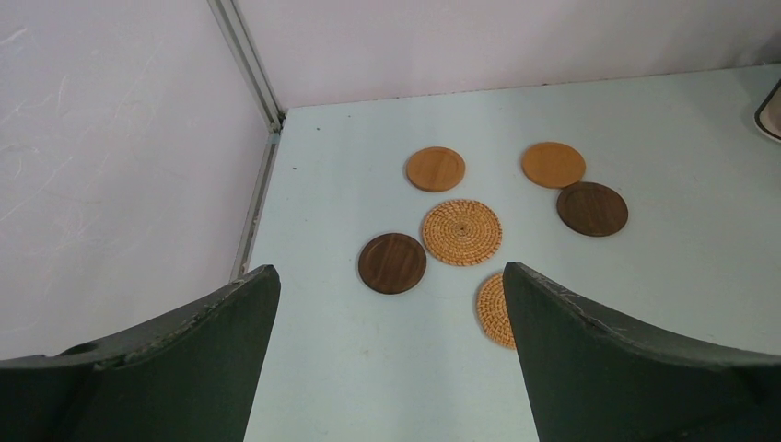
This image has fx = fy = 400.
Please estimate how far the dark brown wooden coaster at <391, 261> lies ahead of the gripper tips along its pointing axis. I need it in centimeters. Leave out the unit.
21

